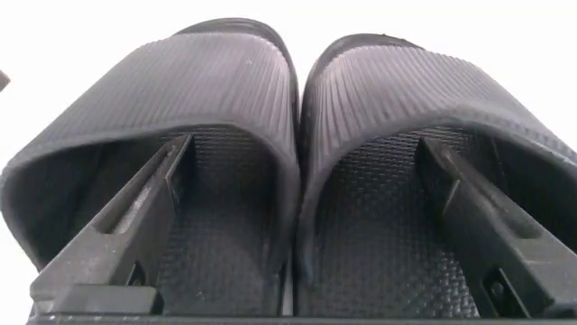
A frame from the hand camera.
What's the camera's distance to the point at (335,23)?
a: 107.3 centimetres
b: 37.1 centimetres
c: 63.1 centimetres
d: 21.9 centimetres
d
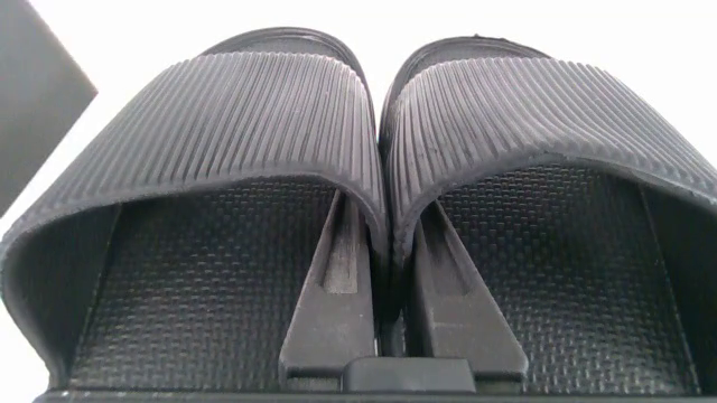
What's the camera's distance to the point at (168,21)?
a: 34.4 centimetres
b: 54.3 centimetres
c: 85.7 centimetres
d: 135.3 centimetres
a
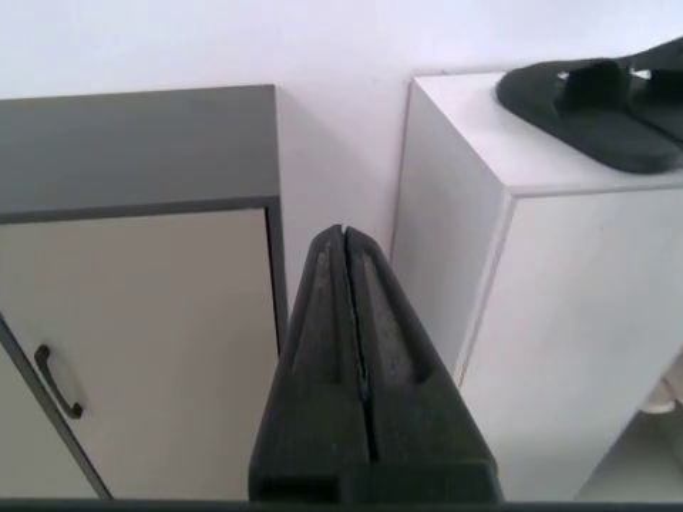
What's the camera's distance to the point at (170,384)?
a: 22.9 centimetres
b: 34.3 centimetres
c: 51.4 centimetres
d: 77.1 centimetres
c
